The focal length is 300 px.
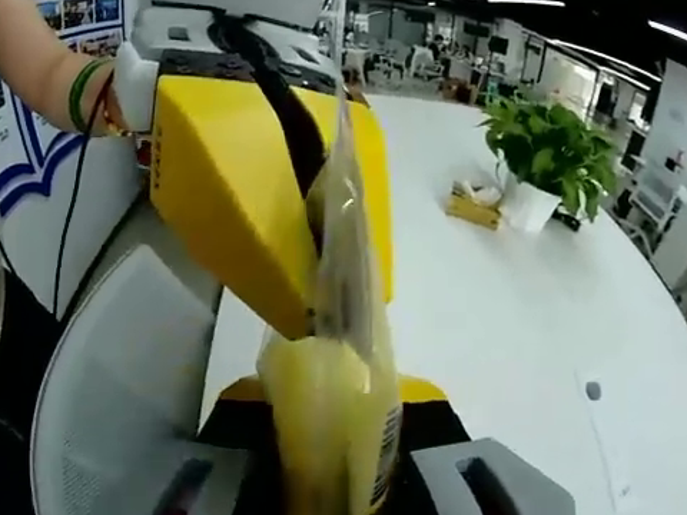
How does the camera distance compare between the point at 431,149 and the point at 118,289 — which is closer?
the point at 118,289

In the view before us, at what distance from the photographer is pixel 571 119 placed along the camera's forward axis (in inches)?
17.43

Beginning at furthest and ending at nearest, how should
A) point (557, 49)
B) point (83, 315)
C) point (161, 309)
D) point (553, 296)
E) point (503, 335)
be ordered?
point (557, 49), point (553, 296), point (503, 335), point (161, 309), point (83, 315)

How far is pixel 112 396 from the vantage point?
0.242m

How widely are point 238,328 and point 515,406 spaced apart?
0.432 metres

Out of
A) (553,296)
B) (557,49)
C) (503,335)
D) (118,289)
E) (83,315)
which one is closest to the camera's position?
(83,315)

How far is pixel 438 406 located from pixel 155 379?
14.75 inches

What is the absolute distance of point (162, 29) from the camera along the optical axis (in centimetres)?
6.5

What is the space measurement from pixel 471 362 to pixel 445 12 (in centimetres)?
614.3

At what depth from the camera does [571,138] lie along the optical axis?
45.8 centimetres

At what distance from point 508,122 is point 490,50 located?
221.67 inches

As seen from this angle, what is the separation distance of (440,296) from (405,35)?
5936 millimetres

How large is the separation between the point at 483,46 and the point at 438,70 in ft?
3.515

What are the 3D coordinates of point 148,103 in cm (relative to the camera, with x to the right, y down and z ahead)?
(-5.3, -4.1, 6.2)

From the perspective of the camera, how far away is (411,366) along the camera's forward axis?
0.406m

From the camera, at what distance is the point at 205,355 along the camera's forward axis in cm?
40.2

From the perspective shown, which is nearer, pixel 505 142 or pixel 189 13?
pixel 189 13

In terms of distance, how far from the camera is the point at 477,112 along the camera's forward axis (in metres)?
1.562

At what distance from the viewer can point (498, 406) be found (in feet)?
1.158

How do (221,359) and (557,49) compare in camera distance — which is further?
(557,49)

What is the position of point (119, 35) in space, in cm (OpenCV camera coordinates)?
(-150.0, -147.5, 117.4)

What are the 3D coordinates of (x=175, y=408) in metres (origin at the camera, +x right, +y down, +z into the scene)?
(-0.223, 0.208, 0.325)

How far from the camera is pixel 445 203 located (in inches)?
28.43
